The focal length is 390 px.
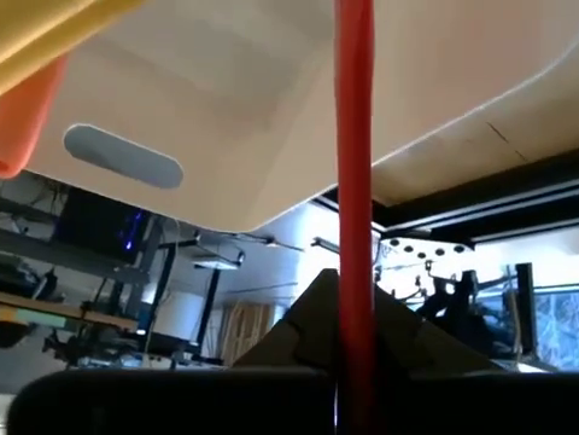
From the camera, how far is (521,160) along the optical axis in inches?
9.77

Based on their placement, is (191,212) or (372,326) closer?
(372,326)

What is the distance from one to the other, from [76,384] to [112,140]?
7.68 inches

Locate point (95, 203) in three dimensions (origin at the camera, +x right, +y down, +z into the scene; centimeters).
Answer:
(-119.9, -8.5, 249.3)

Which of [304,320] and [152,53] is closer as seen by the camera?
[304,320]

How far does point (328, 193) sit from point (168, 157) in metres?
0.13

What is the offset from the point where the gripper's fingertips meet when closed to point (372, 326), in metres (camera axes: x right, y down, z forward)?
(-0.002, 0.000, -0.039)

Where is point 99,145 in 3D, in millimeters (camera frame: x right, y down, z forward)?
(-97, -37, 206)

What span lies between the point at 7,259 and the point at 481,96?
296.6 centimetres

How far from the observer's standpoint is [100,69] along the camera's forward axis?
0.21 m

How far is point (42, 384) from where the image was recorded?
3.7 centimetres

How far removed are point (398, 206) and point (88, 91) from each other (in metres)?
0.24

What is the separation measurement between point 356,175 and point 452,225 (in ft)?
0.95

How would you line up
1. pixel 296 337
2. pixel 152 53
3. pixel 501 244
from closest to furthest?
pixel 296 337, pixel 152 53, pixel 501 244

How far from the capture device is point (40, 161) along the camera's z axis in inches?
7.58

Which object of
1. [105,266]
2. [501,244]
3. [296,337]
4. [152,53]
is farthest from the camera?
[105,266]

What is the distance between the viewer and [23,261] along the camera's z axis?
8.219ft

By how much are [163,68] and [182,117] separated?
27mm

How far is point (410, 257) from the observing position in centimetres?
38.0

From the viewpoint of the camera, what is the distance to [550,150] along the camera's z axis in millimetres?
234

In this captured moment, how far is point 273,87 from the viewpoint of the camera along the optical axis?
0.22 metres

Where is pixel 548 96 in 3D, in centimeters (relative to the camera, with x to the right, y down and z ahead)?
(13.5, -6.3, 19.5)

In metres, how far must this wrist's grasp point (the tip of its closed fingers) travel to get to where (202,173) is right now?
0.13

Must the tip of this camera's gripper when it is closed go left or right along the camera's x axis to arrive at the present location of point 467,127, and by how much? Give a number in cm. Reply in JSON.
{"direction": "right", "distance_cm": 9.1}

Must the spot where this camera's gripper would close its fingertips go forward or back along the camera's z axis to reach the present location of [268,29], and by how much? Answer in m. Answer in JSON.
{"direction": "forward", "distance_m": 0.076}

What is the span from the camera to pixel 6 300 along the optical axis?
7.560ft

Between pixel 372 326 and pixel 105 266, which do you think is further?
pixel 105 266
